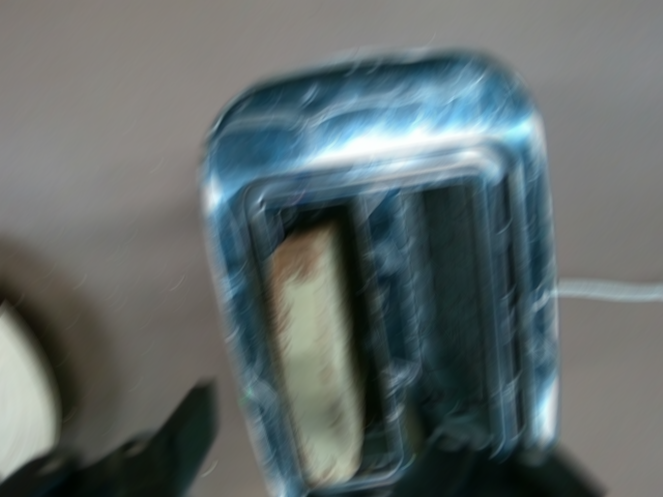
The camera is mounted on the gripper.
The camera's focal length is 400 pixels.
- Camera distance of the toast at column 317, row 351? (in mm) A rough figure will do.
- 139mm
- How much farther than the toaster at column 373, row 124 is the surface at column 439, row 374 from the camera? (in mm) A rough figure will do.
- 107mm
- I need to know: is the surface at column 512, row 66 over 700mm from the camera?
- no
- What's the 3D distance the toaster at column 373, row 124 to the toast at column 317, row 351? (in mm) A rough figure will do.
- 92mm
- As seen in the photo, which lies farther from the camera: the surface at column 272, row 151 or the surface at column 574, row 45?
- the surface at column 574, row 45
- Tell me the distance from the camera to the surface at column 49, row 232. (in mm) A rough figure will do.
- 346mm
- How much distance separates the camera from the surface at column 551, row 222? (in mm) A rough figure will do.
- 361mm
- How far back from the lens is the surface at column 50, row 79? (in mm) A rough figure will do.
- 320mm
